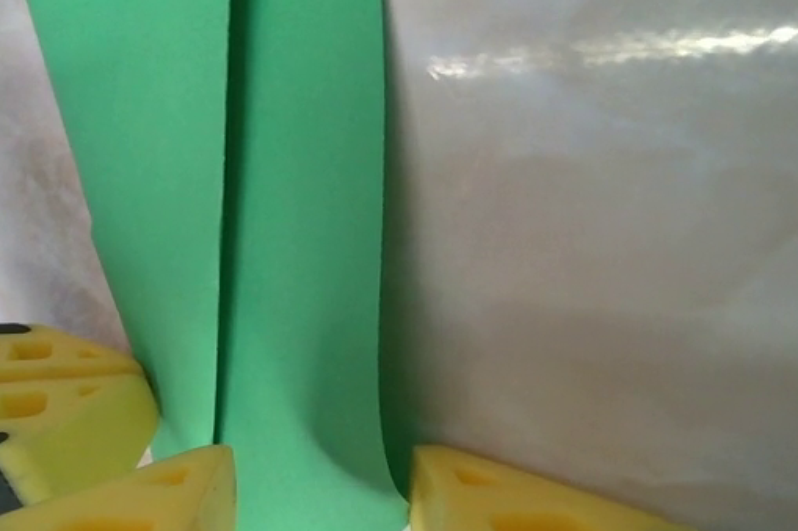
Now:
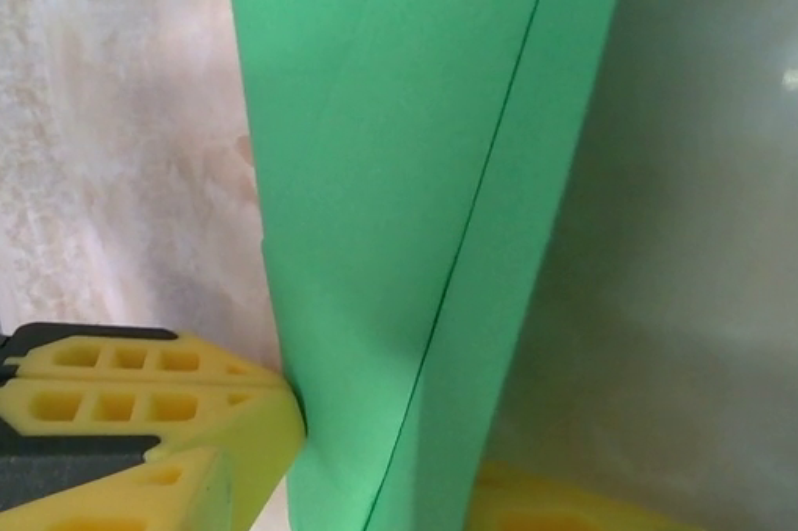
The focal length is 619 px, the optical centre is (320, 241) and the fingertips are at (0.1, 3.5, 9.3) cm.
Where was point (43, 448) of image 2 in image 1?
out of view
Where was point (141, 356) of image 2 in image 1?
out of view
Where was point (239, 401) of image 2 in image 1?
[89, 391]
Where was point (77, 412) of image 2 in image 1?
out of view
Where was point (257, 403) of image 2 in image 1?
[108, 390]
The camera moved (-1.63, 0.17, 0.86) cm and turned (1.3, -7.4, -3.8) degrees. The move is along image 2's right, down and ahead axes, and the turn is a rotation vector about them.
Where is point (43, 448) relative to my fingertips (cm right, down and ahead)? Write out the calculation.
In image 1: out of view, so can't triangulate
Depth ≈ 10.7 cm
Right of the camera = (x − centre x) × depth ÷ focal length = (43 − 320) × 10.7 ÷ 619 = -4.8 cm
Down from the camera = (y − centre y) × depth ÷ focal length = (448 − 241) × 10.7 ÷ 619 = 3.6 cm
Offset = (right, down, depth) − fingertips = (-4.8, 3.6, 10.7) − (0.1, 3.5, 9.3) = (-4.9, 0.1, 1.4) cm
Would closing now pinch that exact spot? maybe
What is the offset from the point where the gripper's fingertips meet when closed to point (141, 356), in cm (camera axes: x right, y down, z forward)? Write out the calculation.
In image 1: out of view, so can't triangulate
Depth ≈ 14.4 cm
Right of the camera = (x − centre x) × depth ÷ focal length = (141 − 320) × 14.4 ÷ 619 = -4.2 cm
Down from the camera = (y − centre y) × depth ÷ focal length = (356 − 241) × 14.4 ÷ 619 = 2.7 cm
Offset = (right, down, depth) − fingertips = (-4.2, 2.7, 14.4) − (0.1, 3.5, 9.3) = (-4.3, -0.8, 5.1) cm
Would closing now pinch that exact spot? no
